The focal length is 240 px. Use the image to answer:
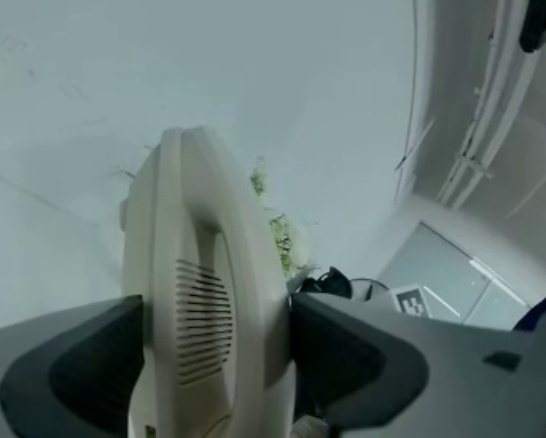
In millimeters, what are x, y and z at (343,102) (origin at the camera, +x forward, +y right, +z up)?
(765, 253, 384)

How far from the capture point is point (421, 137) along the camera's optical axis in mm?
1682

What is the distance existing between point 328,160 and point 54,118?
0.87 metres

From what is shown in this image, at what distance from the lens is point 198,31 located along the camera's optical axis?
1.081ft

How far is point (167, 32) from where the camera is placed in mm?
297

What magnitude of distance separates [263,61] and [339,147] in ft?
1.79

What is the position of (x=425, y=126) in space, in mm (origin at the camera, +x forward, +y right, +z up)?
(1644, 1176, 635)

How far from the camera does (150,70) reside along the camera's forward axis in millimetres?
320

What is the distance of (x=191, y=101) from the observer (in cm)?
41.2

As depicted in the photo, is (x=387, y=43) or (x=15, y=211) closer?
(x=15, y=211)

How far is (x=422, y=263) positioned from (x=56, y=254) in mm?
2348

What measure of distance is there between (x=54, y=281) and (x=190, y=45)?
0.45 metres

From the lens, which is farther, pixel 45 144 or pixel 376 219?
pixel 376 219

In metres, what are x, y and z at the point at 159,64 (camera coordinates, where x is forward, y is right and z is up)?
(0.324, -0.186, 0.264)

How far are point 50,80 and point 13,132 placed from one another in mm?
108

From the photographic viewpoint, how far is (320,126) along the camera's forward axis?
0.76 meters

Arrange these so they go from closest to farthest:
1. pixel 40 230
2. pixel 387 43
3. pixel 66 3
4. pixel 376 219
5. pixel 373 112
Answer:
1. pixel 66 3
2. pixel 40 230
3. pixel 387 43
4. pixel 373 112
5. pixel 376 219

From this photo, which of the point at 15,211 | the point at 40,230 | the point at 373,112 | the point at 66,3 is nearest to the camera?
the point at 66,3

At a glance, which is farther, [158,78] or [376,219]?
[376,219]

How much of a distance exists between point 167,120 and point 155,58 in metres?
0.12

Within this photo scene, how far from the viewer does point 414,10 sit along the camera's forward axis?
0.77m

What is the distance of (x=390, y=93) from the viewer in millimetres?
979

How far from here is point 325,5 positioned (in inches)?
18.57
